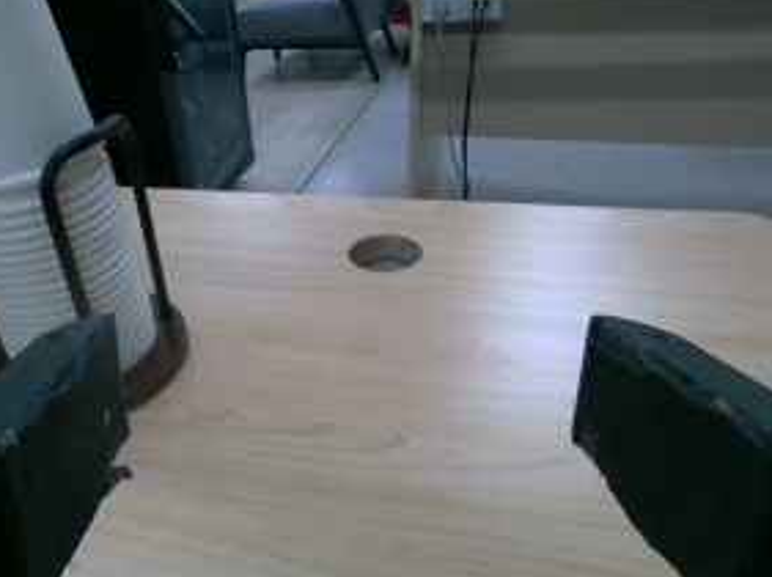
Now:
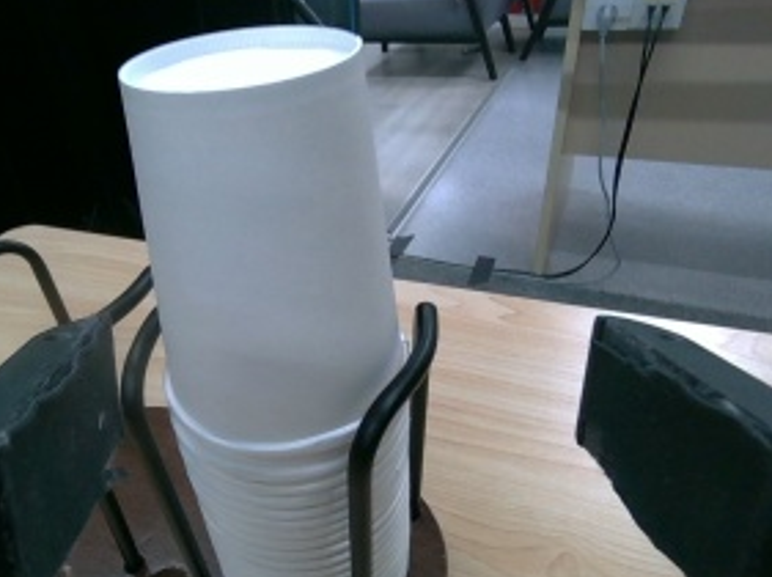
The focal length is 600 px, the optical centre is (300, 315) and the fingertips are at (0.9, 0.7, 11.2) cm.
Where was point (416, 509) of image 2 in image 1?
[166, 310]
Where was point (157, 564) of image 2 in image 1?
out of view
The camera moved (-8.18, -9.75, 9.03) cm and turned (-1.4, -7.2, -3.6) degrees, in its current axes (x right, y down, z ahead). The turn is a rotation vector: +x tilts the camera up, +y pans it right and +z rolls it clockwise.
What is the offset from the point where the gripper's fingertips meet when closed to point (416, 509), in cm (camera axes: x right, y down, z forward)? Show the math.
In image 1: (166, 310)
Lens distortion: small
Corrected for the turn = (166, 310) rotated by (1.4, 7.2, 3.6) degrees = (244, 290)
Disparity in y = 290 − 509 = -219 px
Pixels from centre = 290 − 315 = -25 px
Depth = (focal length × move down − pixels from centre × move ahead) / disparity = (600 × (-9.75) − (-25) × 9.03) / (-219) = (-5850 − (-225.75)) / (-219) = -5624.25 / (-219) = 25.7 cm
Right of the camera = (x − centre x) × depth / focal length = (416 − 300) × 25.7 / 600 = 5.0 cm
Down from the camera = (y − centre y) × depth / focal length = (509 − 315) × 25.7 / 600 = 8.3 cm
Offset = (right, down, depth) − fingertips = (5.0, 8.3, 25.7) − (0.9, 0.7, 11.2) = (4.1, 7.6, 14.5) cm
Between the fingers? no
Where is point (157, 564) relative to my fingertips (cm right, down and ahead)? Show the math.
In image 1: out of view, so can't triangulate
Depth by eye ≈ 25.2 cm
Right of the camera = (x − centre x) × depth / focal length = (157 − 300) × 25.2 / 600 = -6.0 cm
Down from the camera = (y − centre y) × depth / focal length = (564 − 315) × 25.2 / 600 = 10.5 cm
Offset = (right, down, depth) − fingertips = (-6.0, 10.5, 25.2) − (0.9, 0.7, 11.2) = (-6.9, 9.8, 14.0) cm
Between the fingers? no
